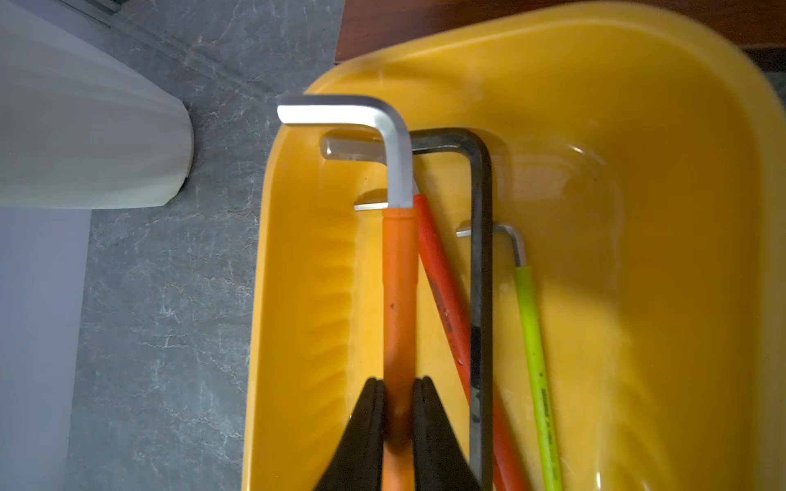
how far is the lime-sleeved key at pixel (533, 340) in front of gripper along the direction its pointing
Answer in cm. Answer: 3.2cm
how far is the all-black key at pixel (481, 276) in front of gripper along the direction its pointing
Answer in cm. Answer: 4.1cm
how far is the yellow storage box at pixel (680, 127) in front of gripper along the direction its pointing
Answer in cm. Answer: 2.6cm
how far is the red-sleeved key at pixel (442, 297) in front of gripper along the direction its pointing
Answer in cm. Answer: 5.0cm
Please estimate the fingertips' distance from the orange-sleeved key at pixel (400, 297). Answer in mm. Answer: 39mm
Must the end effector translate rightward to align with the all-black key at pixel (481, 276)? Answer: yes
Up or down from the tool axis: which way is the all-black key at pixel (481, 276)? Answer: up
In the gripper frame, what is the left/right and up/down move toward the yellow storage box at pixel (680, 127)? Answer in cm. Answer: 8.6cm right / 7.9cm up
